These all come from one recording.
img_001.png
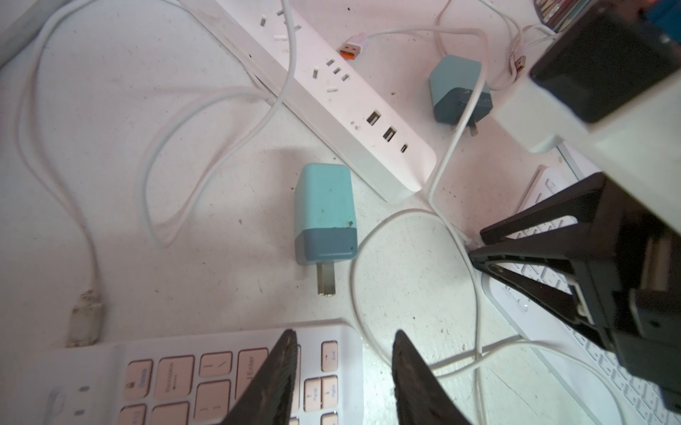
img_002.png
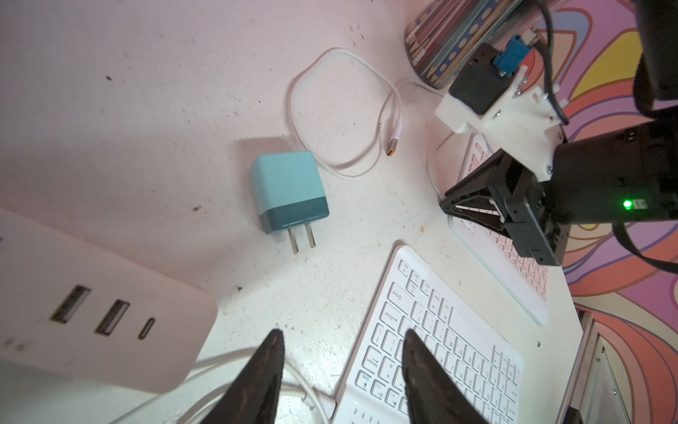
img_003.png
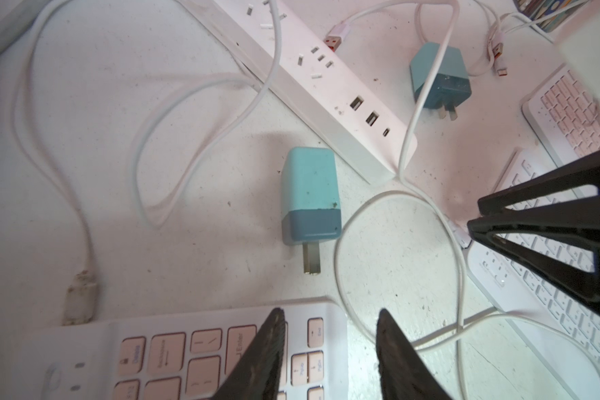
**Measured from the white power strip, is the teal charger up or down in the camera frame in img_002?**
up

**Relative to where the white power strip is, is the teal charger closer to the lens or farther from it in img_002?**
farther

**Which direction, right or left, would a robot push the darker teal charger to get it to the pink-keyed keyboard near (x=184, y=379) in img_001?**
left

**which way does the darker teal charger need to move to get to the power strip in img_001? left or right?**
left

